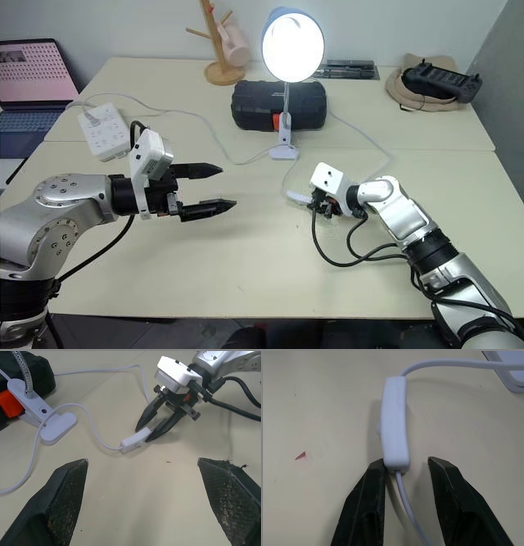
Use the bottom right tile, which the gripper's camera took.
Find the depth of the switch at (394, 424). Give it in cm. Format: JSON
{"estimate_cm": 9.1}
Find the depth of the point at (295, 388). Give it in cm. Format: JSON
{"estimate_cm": 12.5}
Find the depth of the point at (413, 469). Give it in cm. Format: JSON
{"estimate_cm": 10.7}
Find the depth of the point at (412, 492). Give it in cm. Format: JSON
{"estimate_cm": 10.0}
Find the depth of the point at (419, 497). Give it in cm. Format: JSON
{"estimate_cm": 9.9}
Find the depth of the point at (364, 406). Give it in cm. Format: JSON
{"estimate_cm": 12.4}
